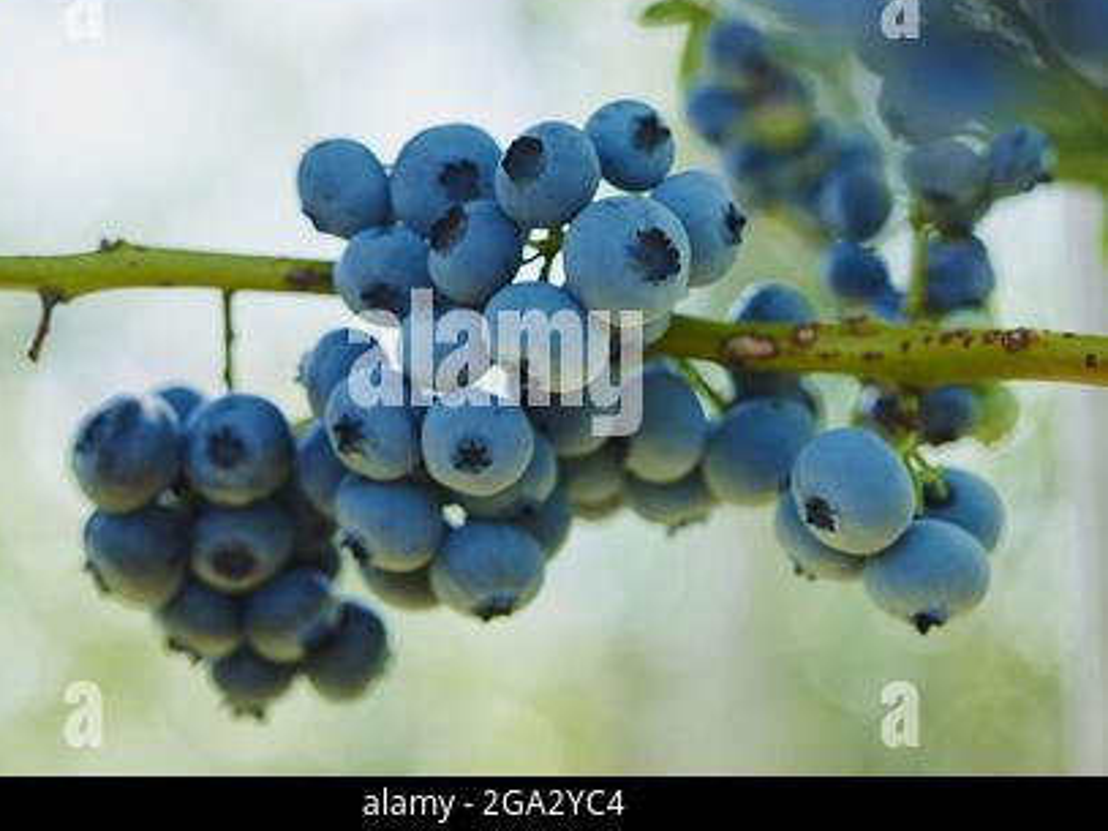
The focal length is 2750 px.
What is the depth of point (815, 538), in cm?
34.8
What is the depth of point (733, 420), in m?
0.37
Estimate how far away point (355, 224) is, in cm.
34.2
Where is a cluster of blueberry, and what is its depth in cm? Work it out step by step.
Pixel: (472, 254)
Edge pixels: (412, 603), (613, 102)
Apparent span = √((613 − 412)² + (603 − 102)²) = 540 px
Actual span ≈ 6.5 cm
Distance = focal length × actual span / apparent span = 2750 × 6.5 / 540 = 33.1 cm
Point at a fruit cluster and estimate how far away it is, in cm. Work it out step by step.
Pixel: (221, 543)
Edge pixels: (110, 401), (344, 698)
Apparent span = √((344 − 110)² + (698 − 401)²) = 378 px
Actual span ≈ 5.1 cm
Distance = focal length × actual span / apparent span = 2750 × 5.1 / 378 = 37.1 cm
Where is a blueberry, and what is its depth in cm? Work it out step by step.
Pixel: (853, 491)
Edge pixels: (815, 440), (888, 546)
Apparent span = √((888 − 815)² + (546 − 440)²) = 129 px
Actual span ≈ 1.6 cm
Distance = focal length × actual span / apparent span = 2750 × 1.6 / 129 = 34.1 cm
